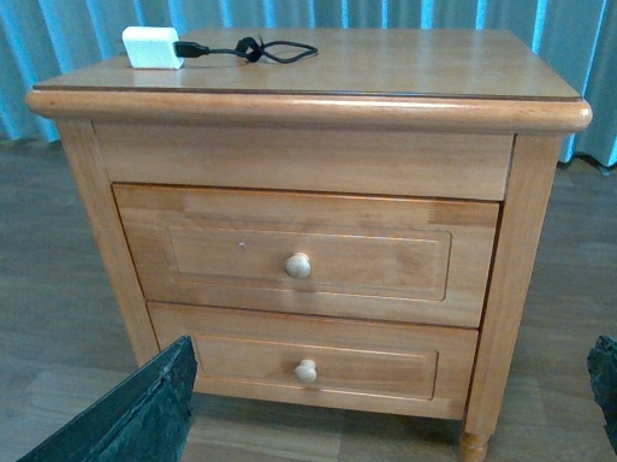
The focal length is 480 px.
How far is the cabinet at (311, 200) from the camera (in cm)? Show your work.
Real size ≈ 46.5 cm
Endpoints: (58, 128), (533, 264)
Size in pixels = √((533 - 58)² + (264 - 128)²) = 494 px
Depth = focal length × real size / size in pixels = 480 × 46.5 / 494 = 45.2 cm
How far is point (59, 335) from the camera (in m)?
0.88
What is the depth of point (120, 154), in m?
0.45
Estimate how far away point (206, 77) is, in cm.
44.3
